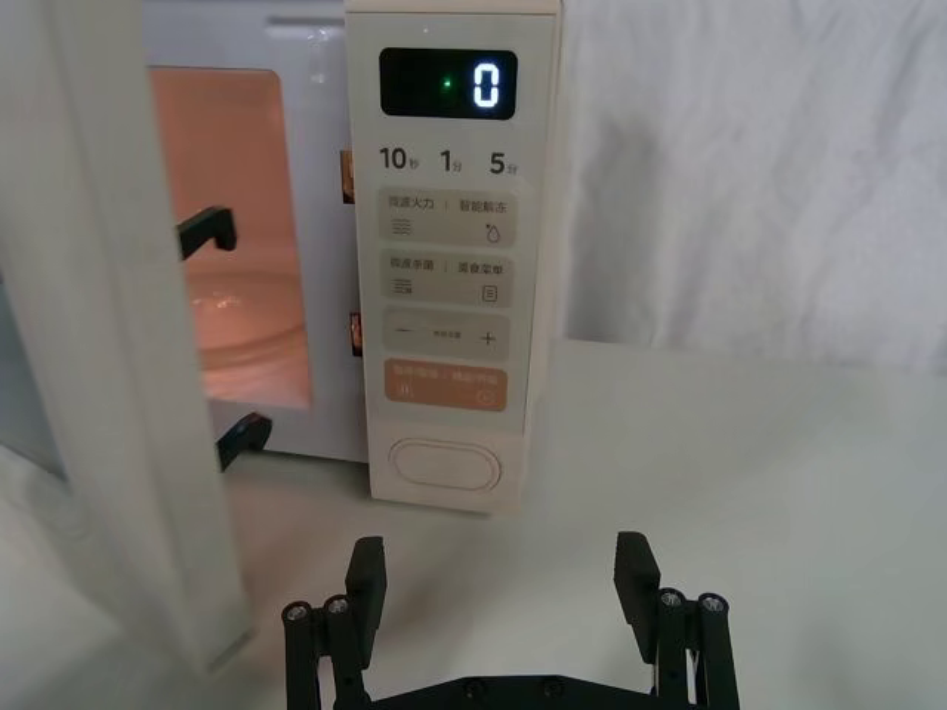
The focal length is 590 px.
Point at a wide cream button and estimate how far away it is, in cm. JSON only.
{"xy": [441, 463], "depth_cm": 29.6}
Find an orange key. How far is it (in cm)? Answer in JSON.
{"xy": [447, 385], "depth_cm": 27.6}
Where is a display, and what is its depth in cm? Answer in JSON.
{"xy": [449, 83], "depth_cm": 21.9}
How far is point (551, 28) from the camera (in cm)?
20.7
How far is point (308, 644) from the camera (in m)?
0.14
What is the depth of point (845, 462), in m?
0.38
